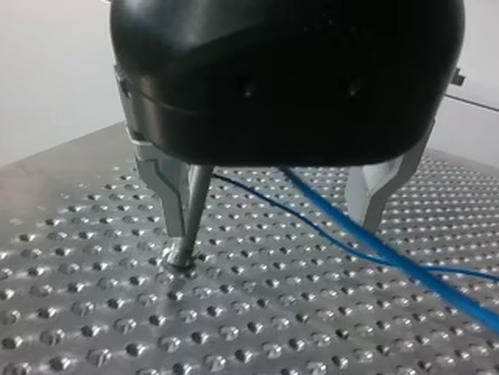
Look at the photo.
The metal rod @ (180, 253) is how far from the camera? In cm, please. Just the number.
24.3
